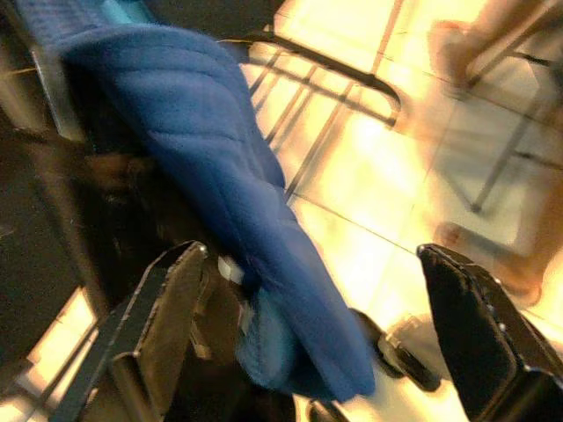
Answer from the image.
distance from camera to the spot at (376, 258) (cm) = 87.2
the spot at (390, 119) range from camera (cm) = 99.9
distance camera to the spot at (449, 360) (cm) = 8.8
the spot at (478, 287) depth value (cm) = 8.2
depth reading for the spot at (346, 185) (cm) = 92.7
the spot at (372, 125) depth (cm) = 98.3
